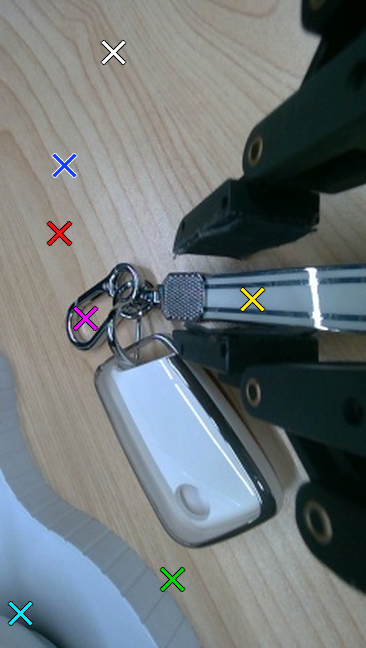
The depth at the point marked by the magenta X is 14 cm.
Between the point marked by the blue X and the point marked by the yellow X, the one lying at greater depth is the point marked by the blue X.
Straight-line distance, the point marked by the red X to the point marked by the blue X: 3 cm.
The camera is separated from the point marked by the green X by 12 cm.
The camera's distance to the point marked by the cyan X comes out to 14 cm.
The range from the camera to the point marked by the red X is 15 cm.
